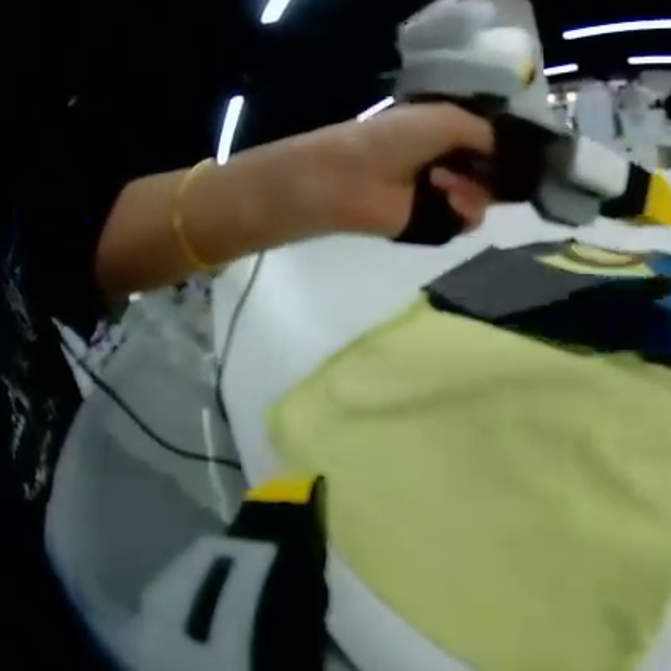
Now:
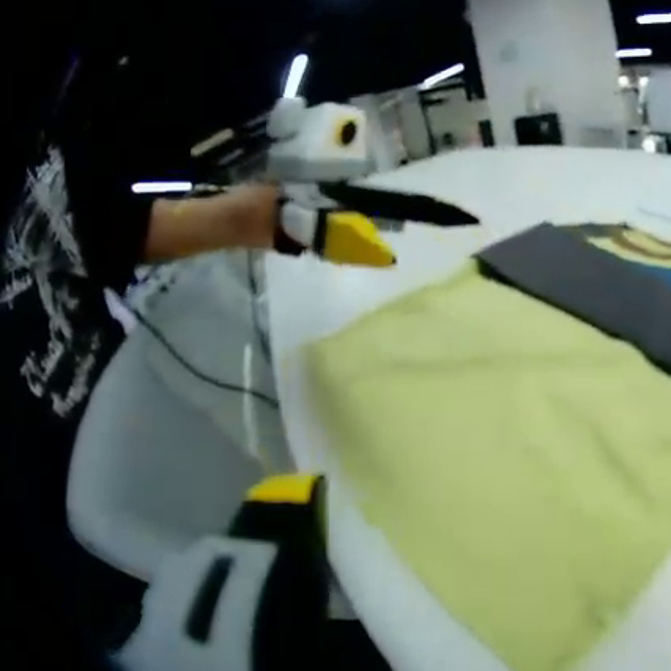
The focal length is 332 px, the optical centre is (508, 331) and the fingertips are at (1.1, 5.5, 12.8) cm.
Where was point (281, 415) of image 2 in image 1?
[245, 474]
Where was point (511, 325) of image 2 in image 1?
[472, 354]
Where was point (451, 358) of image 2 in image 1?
[415, 396]
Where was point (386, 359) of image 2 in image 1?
[350, 403]
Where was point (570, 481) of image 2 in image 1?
[565, 505]
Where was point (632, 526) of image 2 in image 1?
[640, 540]
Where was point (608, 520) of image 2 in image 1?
[614, 540]
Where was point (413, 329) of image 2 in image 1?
[373, 369]
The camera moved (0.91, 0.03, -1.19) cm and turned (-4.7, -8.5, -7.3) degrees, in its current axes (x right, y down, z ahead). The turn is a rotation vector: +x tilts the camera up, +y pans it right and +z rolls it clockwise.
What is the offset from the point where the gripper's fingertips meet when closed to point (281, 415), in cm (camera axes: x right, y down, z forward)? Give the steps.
In image 1: (245, 474)
Lens distortion: too large to triangulate
Depth by eye ~ 25.6 cm
Right of the camera ~ -21.8 cm
Down from the camera ~ 8.0 cm
From the fingertips = (right, down, depth) - fingertips = (-21.8, 8.0, 25.6) - (1.1, 5.5, 12.8) = (-22.9, 2.5, 12.8) cm
Would the fingertips close on that exact spot? no
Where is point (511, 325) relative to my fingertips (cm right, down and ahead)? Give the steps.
In image 1: (472, 354)
Lens distortion: small
Without the rotation = (472, 354) rotated by (4.7, 8.5, 7.3) degrees = (520, 325)
Disparity in x = 520 - 511 = 9 px, too small to triangulate
Depth by eye ~ 30.5 cm
Right of the camera = (x - centre x) * depth / focal length = (511 - 508) * 30.5 / 332 = 0.3 cm
Down from the camera = (y - centre y) * depth / focal length = (325 - 331) * 30.5 / 332 = -0.6 cm
From the fingertips = (right, down, depth) - fingertips = (0.3, -0.6, 30.5) - (1.1, 5.5, 12.8) = (-0.8, -6.1, 17.7) cm
Would the fingertips close on that exact spot? no
